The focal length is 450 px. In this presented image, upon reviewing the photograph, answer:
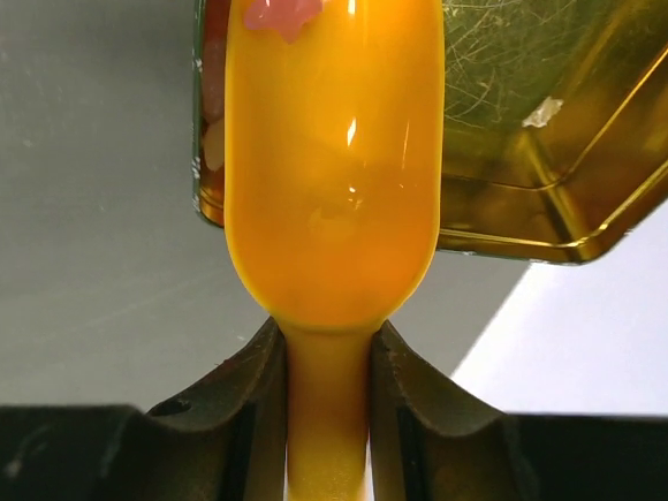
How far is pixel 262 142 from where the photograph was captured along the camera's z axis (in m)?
0.106

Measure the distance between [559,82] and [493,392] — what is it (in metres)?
0.494

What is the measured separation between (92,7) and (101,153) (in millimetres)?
54

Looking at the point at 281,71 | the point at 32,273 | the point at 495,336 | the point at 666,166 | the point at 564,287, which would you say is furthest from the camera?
the point at 495,336

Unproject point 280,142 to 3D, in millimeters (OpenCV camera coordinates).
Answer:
(-12, -25, 105)

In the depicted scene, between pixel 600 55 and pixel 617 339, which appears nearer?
pixel 600 55

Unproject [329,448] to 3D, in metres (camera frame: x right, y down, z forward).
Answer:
(-0.001, 0.051, 0.115)

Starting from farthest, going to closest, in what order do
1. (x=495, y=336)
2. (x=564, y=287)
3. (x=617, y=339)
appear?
(x=495, y=336) → (x=564, y=287) → (x=617, y=339)

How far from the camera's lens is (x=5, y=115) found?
0.502 ft

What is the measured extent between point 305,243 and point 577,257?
0.468ft

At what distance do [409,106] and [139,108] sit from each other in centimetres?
11.5

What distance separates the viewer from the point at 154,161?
0.191 metres

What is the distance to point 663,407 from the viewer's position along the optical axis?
0.417 metres

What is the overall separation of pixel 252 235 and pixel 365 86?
0.044m

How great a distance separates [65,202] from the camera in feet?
0.604

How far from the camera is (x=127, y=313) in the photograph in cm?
24.4

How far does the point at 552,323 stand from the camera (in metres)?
0.502

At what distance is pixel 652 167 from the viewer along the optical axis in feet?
0.541

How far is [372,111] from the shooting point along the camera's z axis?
0.342ft

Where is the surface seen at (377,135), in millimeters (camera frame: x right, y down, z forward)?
(10, -27, 105)

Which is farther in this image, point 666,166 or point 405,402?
point 666,166

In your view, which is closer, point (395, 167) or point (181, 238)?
point (395, 167)

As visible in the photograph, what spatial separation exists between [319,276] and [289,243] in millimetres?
11
